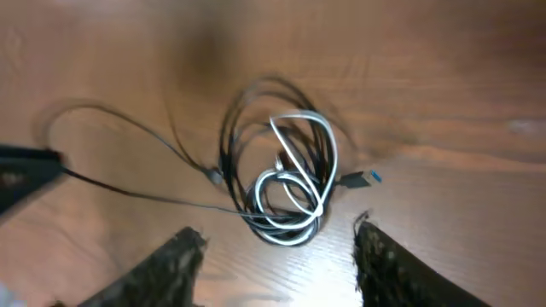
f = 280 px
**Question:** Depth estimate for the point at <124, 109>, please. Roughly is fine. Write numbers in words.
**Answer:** five hundred five millimetres

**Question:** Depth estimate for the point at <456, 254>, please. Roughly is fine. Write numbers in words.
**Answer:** two hundred fifty-five millimetres

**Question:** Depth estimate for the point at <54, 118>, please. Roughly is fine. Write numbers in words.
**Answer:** six hundred thirty-three millimetres

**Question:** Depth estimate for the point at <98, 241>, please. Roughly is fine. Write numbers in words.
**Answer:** five hundred twenty-eight millimetres

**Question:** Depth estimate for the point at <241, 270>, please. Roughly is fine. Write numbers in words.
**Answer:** three hundred sixty-eight millimetres

